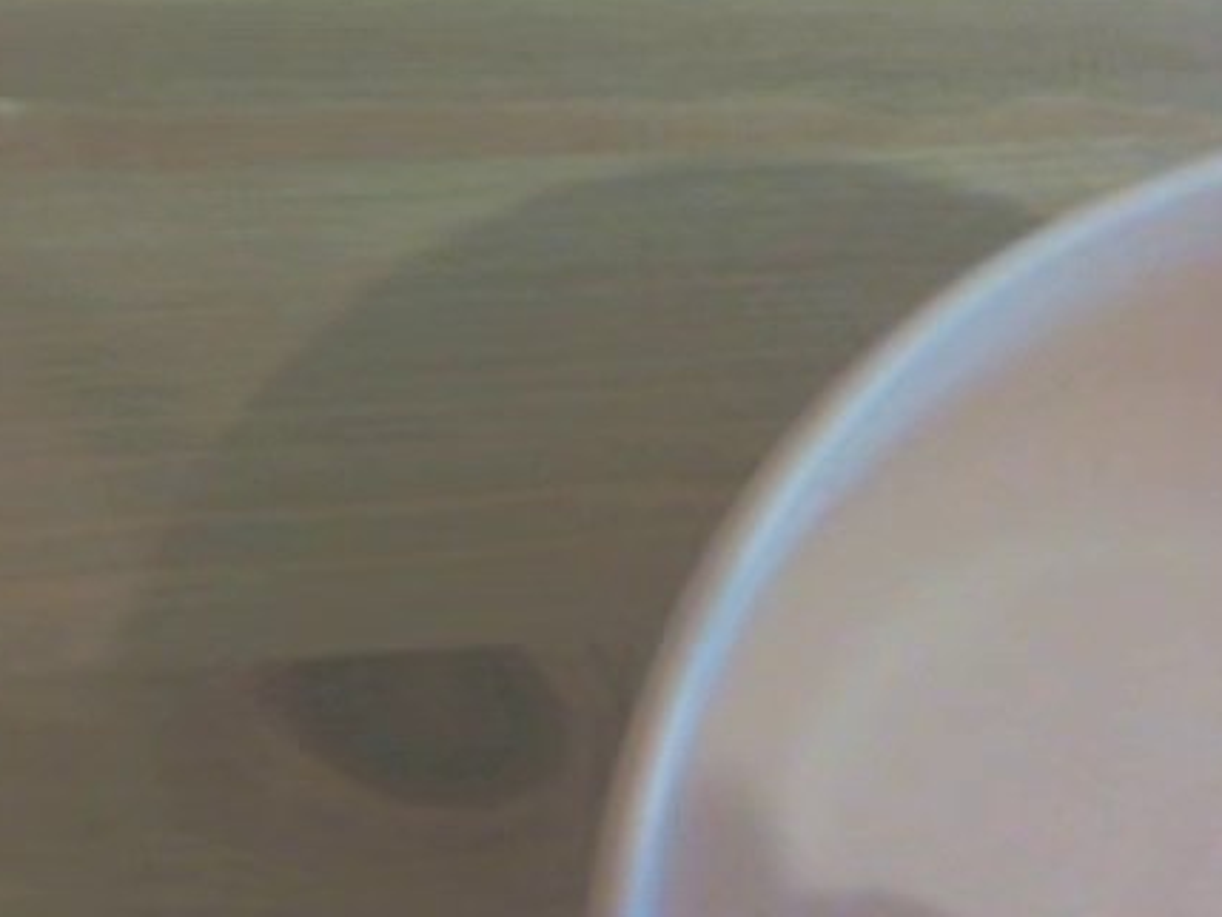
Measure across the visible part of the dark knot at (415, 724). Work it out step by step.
True size ≈ 1.4 cm
Edges: (412, 650), (419, 801)
Size in pixels = sqrt((419 - 412)^2 + (801 - 650)^2) = 151 px
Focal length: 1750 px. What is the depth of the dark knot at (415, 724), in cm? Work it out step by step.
Distance from the camera = focal length * true size / size in pixels = 1750 * 1.4 / 151 = 16.2 cm
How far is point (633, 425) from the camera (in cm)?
18.4
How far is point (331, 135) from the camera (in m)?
0.19
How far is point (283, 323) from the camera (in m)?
0.18
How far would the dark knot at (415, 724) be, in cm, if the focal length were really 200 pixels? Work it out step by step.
Distance from the camera = focal length * true size / size in pixels = 200 * 1.4 / 151 = 1.9 cm
